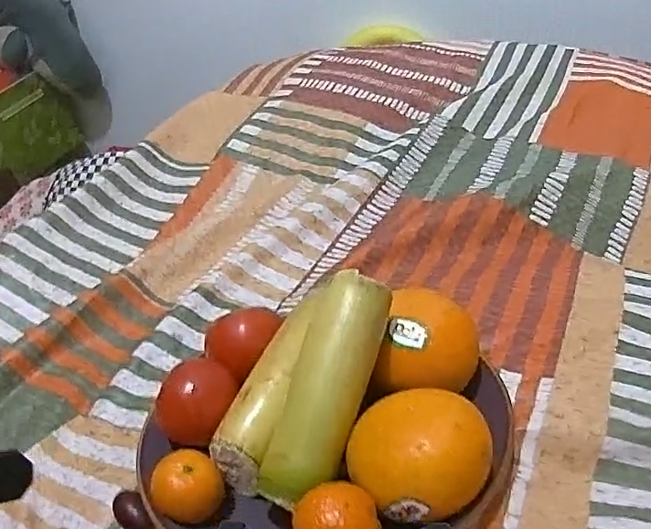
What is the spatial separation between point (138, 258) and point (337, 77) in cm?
32.9

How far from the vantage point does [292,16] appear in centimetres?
138.5

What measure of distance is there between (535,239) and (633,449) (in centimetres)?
21.7

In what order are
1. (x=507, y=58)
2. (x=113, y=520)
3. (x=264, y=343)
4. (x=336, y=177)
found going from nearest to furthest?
(x=113, y=520) < (x=264, y=343) < (x=336, y=177) < (x=507, y=58)

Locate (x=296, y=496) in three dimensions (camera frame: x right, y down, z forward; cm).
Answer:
(-1.2, 9.5, 22.0)

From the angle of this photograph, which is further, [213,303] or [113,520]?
[213,303]

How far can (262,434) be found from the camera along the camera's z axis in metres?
0.250

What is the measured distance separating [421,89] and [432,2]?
2.655 ft

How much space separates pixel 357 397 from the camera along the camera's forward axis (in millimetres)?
242

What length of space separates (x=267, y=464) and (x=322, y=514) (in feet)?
0.144

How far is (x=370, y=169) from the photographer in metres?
0.489

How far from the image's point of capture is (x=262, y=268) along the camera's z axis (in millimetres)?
416

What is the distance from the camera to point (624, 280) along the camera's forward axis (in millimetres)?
359

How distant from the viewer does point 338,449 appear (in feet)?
0.762

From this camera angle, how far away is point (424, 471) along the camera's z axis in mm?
205

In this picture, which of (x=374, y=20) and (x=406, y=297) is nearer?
(x=406, y=297)

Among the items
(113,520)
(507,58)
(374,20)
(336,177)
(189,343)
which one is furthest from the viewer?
(374,20)

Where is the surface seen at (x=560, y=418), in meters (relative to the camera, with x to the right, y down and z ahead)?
(0.121, 0.074, 0.263)

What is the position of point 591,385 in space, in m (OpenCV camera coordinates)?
(0.148, 0.061, 0.285)

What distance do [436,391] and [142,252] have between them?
0.330 m

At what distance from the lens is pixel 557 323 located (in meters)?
0.329

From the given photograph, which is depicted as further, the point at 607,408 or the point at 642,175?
the point at 642,175

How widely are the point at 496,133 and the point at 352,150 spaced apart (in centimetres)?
14.5
